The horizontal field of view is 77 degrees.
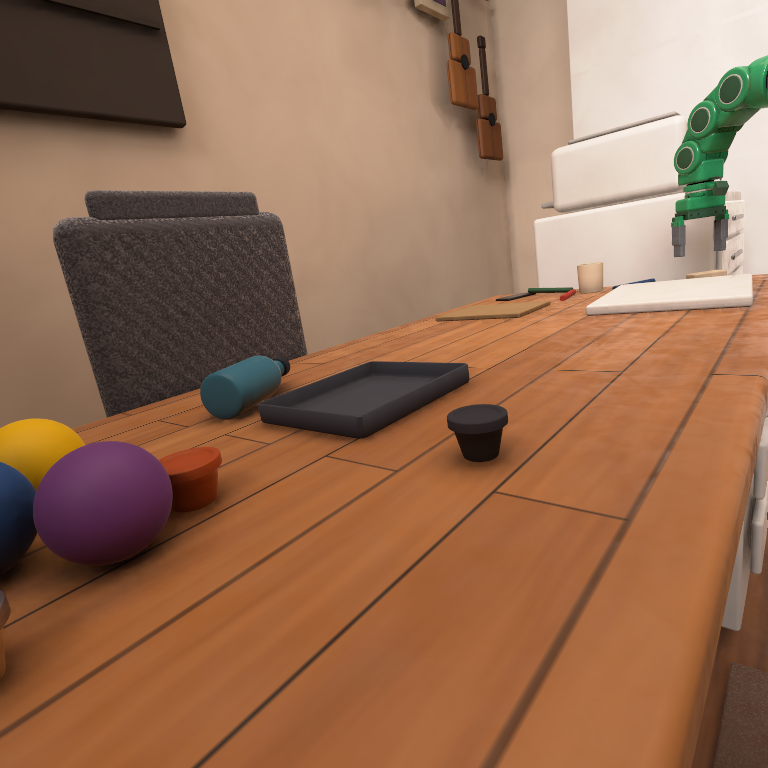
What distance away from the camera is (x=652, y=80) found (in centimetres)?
219.0

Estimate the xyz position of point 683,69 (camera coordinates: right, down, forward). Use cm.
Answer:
(130.9, -137.5, 211.0)

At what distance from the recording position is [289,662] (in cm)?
22.4

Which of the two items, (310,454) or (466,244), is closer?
(310,454)

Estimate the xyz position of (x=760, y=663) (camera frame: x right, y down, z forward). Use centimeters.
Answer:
(81.4, 60.4, 104.3)

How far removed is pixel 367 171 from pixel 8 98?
1354 millimetres

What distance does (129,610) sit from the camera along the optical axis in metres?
0.279

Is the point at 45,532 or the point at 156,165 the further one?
the point at 156,165

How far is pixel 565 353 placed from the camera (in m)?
0.725

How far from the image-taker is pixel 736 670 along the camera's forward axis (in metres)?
1.019

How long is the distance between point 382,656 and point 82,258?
2.664ft

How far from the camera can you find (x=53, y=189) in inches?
50.81

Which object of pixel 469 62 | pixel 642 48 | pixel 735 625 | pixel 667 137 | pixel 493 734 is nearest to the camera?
pixel 493 734

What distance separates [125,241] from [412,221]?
1.834m

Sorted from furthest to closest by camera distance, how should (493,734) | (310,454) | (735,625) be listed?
(735,625)
(310,454)
(493,734)

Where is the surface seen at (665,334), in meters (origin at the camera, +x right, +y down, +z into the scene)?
(0.436, -0.077, 0.748)

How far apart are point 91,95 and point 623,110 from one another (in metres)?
2.228

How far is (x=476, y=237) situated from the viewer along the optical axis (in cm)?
294.2

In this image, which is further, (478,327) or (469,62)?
(469,62)

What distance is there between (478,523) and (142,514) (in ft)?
0.717

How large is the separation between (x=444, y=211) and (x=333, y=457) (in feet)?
8.096

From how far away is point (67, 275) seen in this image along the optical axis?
786 mm

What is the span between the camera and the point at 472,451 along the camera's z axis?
1.304ft
